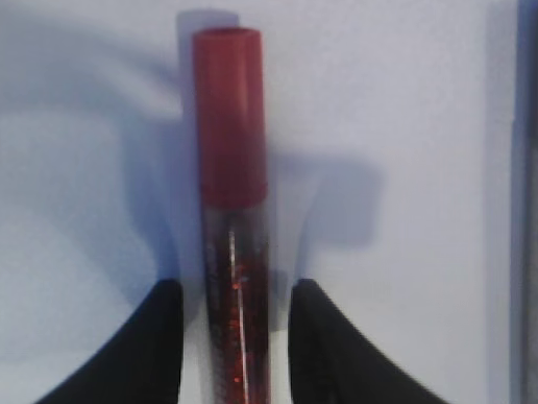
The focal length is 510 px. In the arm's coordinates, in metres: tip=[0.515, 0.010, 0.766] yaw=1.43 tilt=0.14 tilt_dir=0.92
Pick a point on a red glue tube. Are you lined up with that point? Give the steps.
Red glue tube: pixel (234, 251)
Spot straight below the gripper: (236, 316)
Offset right in the picture ≈ -0.002 m
Offset up in the picture ≈ 0.024 m
Picture right, in the arm's axes = (cos(yaw), sin(yaw)) = (cos(1.43), sin(1.43)) = (0.140, 0.990)
Picture up, in the arm's axes = (-sin(yaw), cos(yaw)) = (-0.990, 0.140)
Move = offset right × picture right + offset up × picture up = -0.002 × (0.140, 0.990) + 0.024 × (-0.990, 0.140) = (-0.024, 0.001) m
Target = tip + move = (0.515, 0.010) + (-0.024, 0.001) = (0.491, 0.011) m
Distance to move = √((-0.024)² + 0.001²) = 0.024 m
Lined up (within 0.02 m)? 0.024 ≥ 0.02, so no
